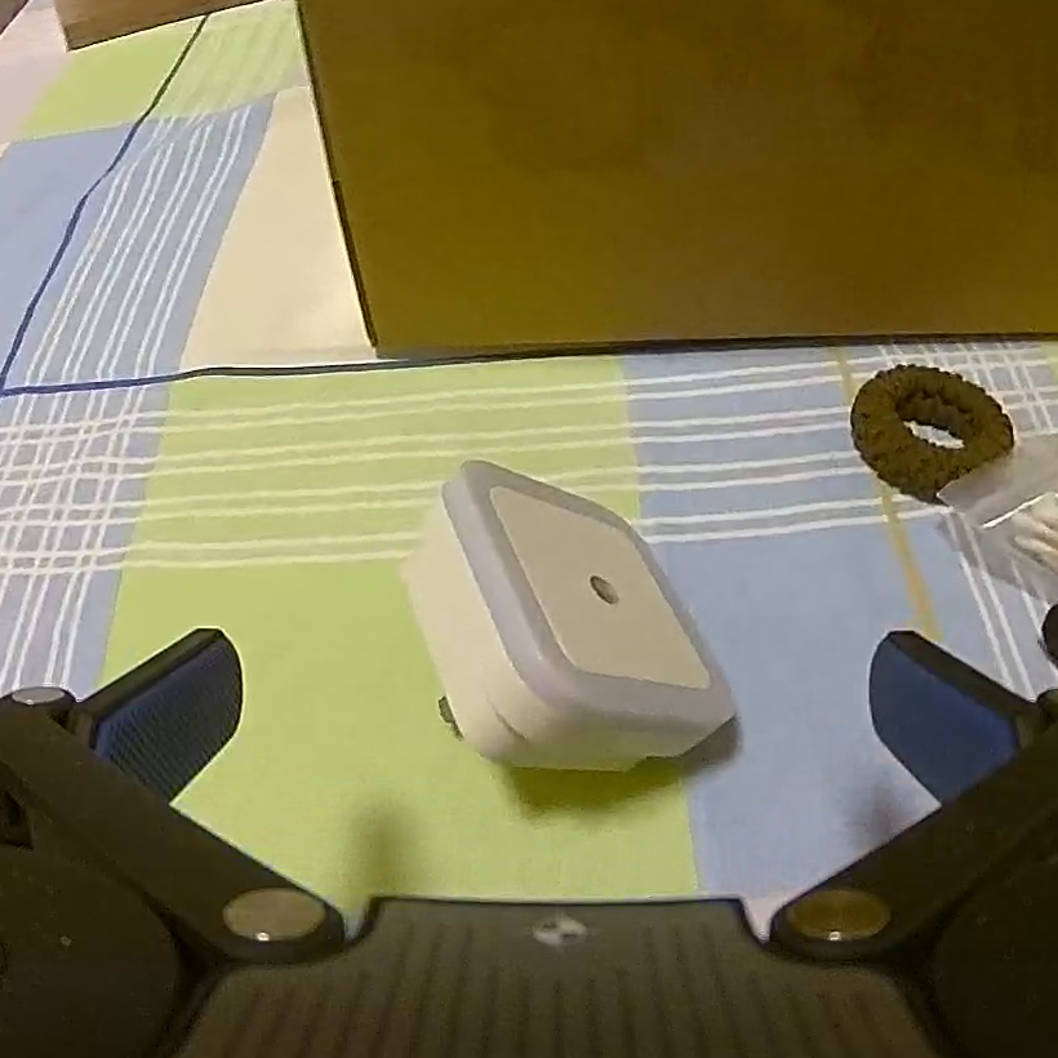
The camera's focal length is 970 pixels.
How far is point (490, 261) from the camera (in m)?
0.28
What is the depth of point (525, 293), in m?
0.29
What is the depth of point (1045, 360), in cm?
29.8
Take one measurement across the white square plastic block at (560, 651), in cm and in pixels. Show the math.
Real size ≈ 7.0 cm
Endpoints: (459, 470), (625, 766)
Size in pixels = √((625 - 459)² + (766 - 470)²) = 339 px
